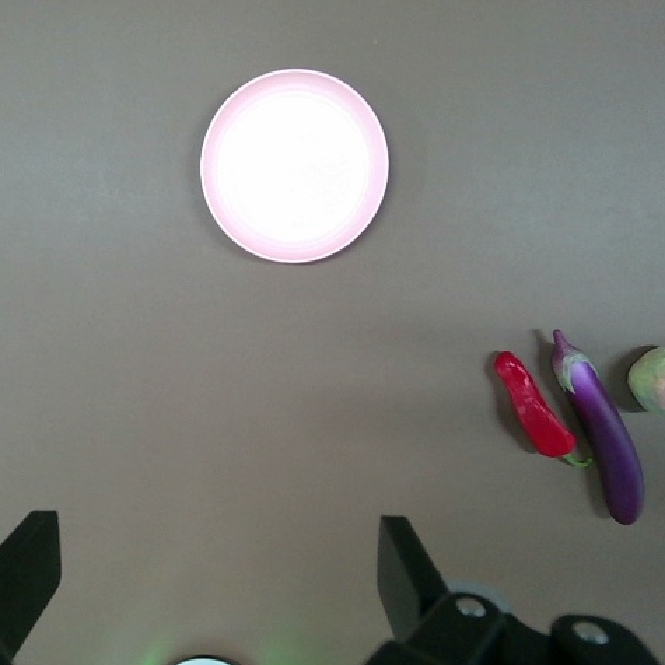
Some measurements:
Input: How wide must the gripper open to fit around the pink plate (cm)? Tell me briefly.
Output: 19.8 centimeters, roughly.
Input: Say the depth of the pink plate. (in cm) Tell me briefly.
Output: Close to 58.6 centimeters.
